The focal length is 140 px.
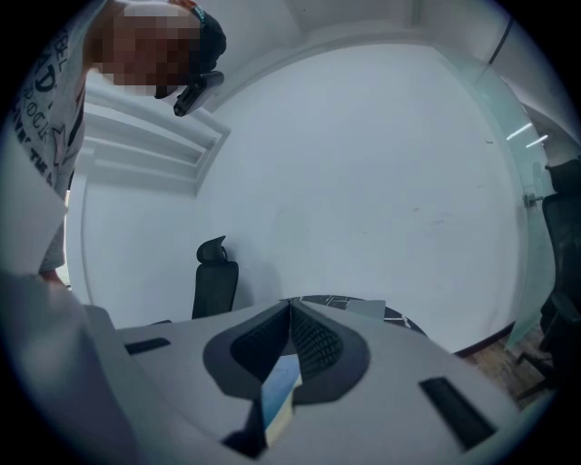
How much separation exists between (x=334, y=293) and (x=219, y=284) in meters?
0.692

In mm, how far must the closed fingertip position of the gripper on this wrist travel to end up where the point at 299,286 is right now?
719

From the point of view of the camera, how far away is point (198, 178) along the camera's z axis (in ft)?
3.696

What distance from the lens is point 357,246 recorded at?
0.654m

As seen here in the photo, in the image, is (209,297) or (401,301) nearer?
(401,301)

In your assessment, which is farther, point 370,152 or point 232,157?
point 232,157

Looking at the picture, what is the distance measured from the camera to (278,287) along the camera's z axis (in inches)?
32.49

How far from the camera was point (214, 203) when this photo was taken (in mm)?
1028

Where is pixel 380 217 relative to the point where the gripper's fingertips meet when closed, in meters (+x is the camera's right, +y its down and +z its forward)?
(0.443, -0.126, 0.501)

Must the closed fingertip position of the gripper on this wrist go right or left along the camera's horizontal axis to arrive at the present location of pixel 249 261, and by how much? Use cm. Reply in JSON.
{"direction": "left", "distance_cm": 29.4}

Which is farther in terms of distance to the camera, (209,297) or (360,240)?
(209,297)

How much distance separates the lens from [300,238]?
30.22 inches

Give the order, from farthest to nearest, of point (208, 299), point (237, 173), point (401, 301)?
point (237, 173) → point (208, 299) → point (401, 301)

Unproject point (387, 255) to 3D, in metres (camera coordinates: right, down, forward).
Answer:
(0.469, 0.117, 0.596)

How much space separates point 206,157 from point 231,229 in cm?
79.3

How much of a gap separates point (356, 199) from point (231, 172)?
909 mm

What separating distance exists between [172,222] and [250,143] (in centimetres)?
90.5

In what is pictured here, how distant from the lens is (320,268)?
2.386 feet

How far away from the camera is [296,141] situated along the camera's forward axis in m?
0.757

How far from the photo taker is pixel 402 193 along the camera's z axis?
559 millimetres

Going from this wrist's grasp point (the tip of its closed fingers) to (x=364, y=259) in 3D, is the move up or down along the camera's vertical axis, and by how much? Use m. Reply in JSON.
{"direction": "down", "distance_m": 0.085}

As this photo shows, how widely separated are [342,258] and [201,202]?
1.250 m

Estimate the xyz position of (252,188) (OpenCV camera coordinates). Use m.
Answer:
(-0.271, -0.296, 0.879)

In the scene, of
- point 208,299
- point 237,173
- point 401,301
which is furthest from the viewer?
point 237,173

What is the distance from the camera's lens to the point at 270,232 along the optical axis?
0.837 meters

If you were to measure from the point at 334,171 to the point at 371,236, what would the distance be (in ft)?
1.294

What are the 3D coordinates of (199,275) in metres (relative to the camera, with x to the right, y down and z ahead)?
(-0.734, 0.342, 0.921)
